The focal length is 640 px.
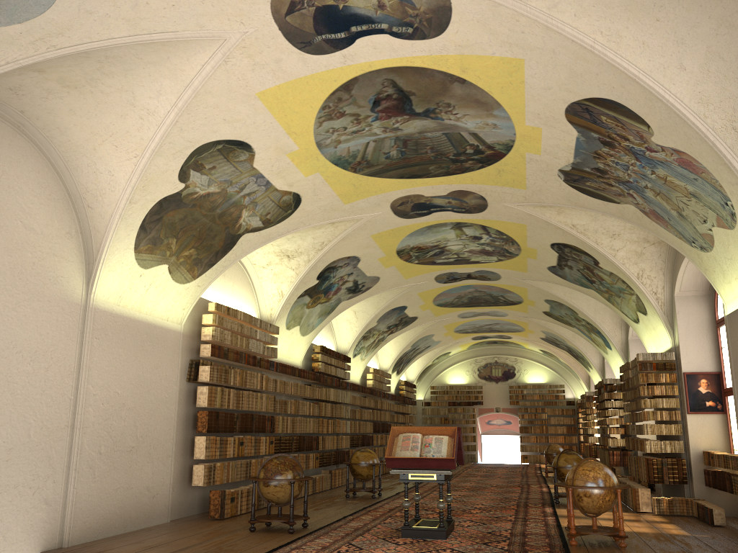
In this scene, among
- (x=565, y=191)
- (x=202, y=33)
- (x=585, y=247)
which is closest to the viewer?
(x=202, y=33)

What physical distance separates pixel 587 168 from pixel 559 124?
5.12ft

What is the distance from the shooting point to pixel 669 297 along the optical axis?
16220 millimetres

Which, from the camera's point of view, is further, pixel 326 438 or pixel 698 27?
pixel 326 438

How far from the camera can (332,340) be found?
84.5ft

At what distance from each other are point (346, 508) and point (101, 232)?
354 inches

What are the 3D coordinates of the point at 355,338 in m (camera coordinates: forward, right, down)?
(25.93, -0.54, 1.98)

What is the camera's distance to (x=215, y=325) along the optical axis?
1487 cm

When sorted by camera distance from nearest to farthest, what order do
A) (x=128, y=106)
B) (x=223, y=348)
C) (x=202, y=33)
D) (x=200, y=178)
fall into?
1. (x=202, y=33)
2. (x=128, y=106)
3. (x=200, y=178)
4. (x=223, y=348)

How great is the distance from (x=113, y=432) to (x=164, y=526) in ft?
7.96

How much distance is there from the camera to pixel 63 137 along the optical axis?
10.3 metres

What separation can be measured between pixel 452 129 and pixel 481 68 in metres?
2.28

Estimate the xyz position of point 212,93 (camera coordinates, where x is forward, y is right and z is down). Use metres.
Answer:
(9.96, -2.43, -3.06)

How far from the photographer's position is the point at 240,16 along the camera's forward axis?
8607 millimetres

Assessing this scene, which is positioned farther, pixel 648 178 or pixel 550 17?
pixel 648 178

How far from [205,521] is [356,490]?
230 inches

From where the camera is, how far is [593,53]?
8.60 meters

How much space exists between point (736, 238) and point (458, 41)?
17.6 ft

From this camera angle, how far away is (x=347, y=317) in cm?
2552

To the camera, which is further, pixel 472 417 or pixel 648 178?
pixel 472 417

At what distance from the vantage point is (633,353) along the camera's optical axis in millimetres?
23356

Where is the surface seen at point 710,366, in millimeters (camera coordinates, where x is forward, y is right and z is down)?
(15492, 8291, 1883)

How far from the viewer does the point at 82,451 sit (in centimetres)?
1094
